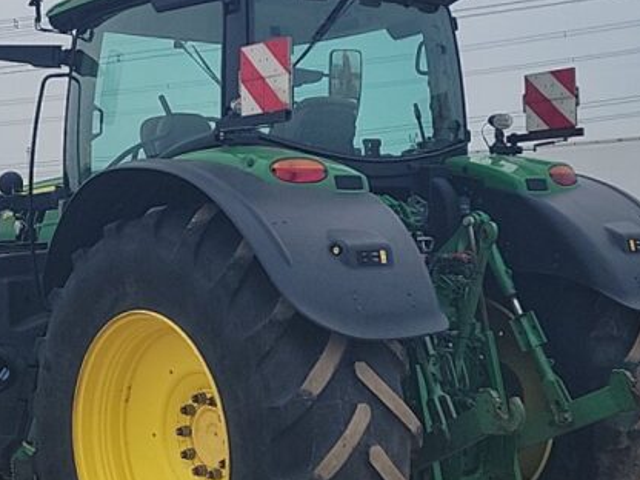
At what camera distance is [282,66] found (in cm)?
362

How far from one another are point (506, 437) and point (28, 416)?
1.96m

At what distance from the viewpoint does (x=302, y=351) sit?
327cm

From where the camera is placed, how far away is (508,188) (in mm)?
4401

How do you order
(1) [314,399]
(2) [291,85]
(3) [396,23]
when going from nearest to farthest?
(1) [314,399]
(2) [291,85]
(3) [396,23]

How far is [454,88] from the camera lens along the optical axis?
4.81 meters

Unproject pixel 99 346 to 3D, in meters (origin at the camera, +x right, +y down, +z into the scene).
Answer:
(-0.75, 0.36, 3.88)

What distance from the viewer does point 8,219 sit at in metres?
5.45

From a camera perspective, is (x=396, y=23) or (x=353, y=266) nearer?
(x=353, y=266)

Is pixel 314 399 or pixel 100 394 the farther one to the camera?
pixel 100 394

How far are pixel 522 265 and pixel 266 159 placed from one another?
1252 millimetres

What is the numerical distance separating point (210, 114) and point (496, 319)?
1.31 metres

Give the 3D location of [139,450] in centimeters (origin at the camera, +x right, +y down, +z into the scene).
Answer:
(-63, 74, 399)

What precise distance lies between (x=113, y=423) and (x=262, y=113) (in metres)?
1.22

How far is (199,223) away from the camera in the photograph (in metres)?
3.51

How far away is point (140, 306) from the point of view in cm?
368

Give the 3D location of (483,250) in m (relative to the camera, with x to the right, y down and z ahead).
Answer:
(0.56, 0.04, 4.04)

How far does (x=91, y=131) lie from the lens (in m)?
4.80

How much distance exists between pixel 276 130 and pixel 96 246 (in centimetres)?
76

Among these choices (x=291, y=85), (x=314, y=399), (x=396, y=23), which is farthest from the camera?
(x=396, y=23)

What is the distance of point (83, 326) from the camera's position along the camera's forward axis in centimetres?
389

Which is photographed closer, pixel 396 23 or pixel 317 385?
pixel 317 385

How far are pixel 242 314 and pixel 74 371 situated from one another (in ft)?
2.96
